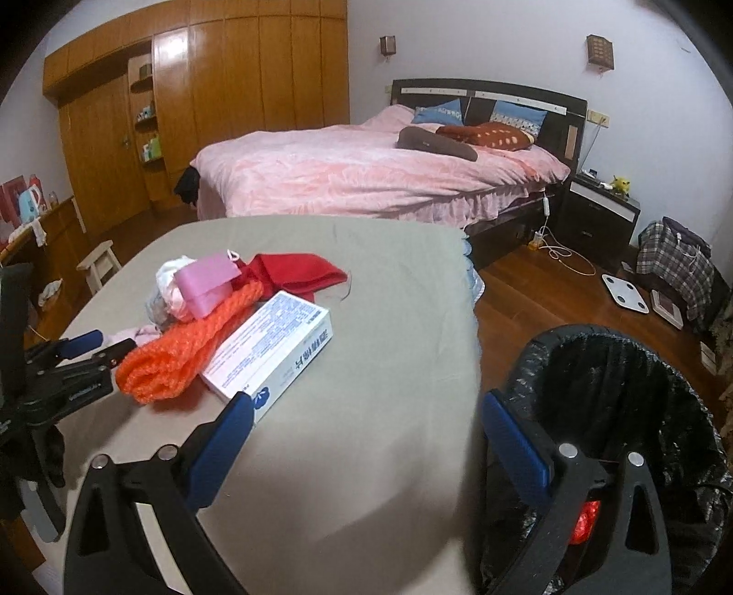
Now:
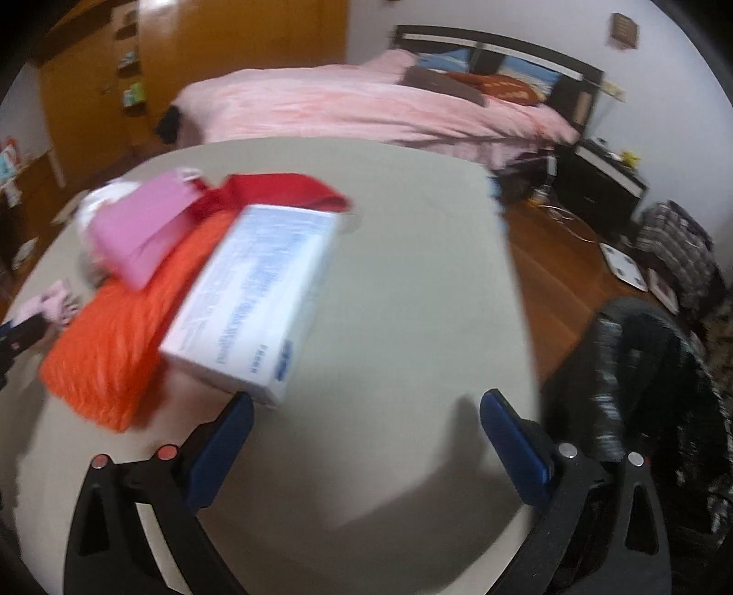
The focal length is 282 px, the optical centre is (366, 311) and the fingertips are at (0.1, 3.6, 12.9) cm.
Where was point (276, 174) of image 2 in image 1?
[291, 254]
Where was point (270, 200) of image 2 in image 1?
[287, 275]
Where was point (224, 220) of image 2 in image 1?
[254, 287]
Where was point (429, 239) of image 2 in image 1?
[402, 302]
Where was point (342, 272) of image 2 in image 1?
[337, 328]
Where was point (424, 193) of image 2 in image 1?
[403, 264]
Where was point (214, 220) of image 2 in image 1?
[248, 286]
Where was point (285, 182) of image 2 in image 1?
[298, 261]
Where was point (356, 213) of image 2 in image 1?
[349, 284]
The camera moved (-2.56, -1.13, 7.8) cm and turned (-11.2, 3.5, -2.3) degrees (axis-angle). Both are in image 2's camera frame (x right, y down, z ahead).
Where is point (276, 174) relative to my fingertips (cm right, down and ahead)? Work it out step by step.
Match in image 1: (291, 254)
Lens distortion: too large to triangulate
Depth by eye ~ 21.3 cm
Right of the camera ~ -7.8 cm
Down from the camera ~ -11.9 cm
From the fingertips = (right, down, depth) - fingertips = (-7.8, -11.9, 21.3) - (0.1, 3.6, 12.9) = (-7.9, -15.5, 8.4) cm
Between the fingers? no
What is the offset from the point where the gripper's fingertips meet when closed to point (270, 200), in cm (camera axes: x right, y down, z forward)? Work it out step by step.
Match in image 1: (287, 275)
Lens distortion: too large to triangulate
Depth by eye ~ 19.1 cm
Right of the camera ~ -7.3 cm
Down from the camera ~ -8.4 cm
From the fingertips = (right, down, depth) - fingertips = (-7.3, -8.4, 19.1) - (0.1, 3.6, 12.9) = (-7.4, -12.0, 6.2) cm
Between the fingers? no
